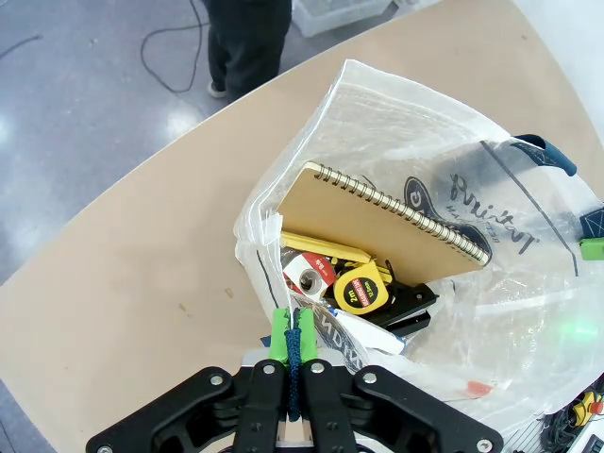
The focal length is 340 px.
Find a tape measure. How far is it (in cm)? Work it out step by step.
Pixel: (360, 290)
Edge pixels: (336, 301), (383, 281)
Apparent size = √((383 − 336)² + (301 − 281)²) = 51 px
Real size ≈ 5.2 cm
Distance from the camera = focal length × real size ÷ apparent size = 340 × 5.2 ÷ 51 = 34.7 cm
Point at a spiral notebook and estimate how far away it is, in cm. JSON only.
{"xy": [394, 230], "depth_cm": 27.5}
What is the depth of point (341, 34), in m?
1.384
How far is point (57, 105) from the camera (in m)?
1.143
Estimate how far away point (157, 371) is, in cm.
36.9
